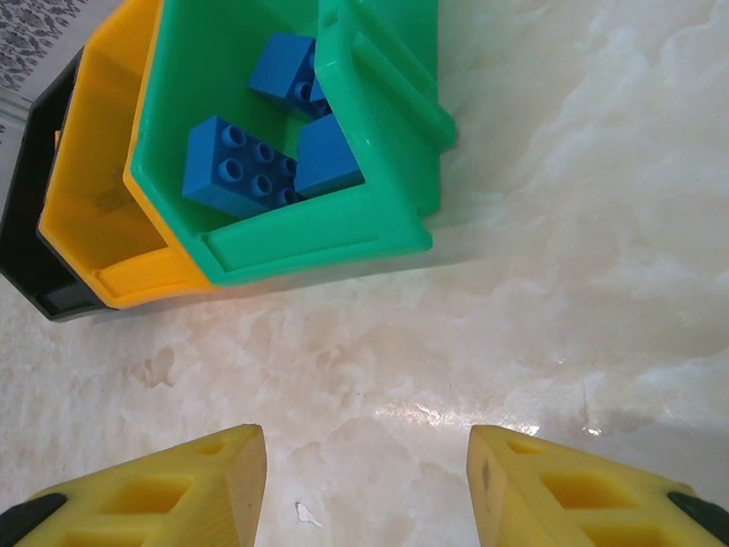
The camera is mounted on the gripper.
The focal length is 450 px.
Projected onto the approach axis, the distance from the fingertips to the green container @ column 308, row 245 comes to 9.8 cm.
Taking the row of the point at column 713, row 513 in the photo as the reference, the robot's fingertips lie above it.
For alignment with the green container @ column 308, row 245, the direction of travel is left.
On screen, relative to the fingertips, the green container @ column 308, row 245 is higher.
